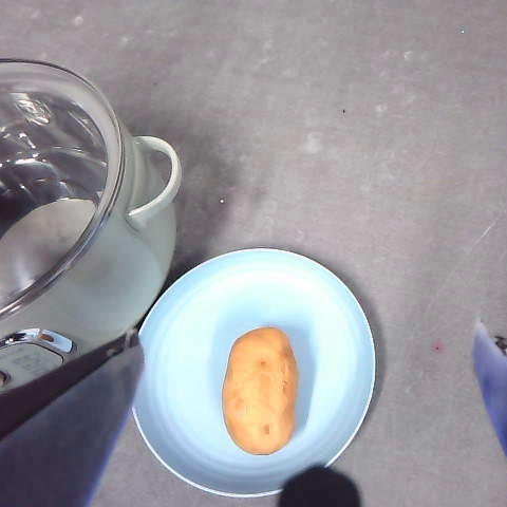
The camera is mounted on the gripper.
Operator: If the lid should be pushed away from the potato, do the fingers go on its left or right side in the camera image?
(A) left
(B) right
Robot: B
Operator: In a left-right flipped copy of this picture, which side would the potato be on relative to the lid, left or right?
(A) left
(B) right
Robot: A
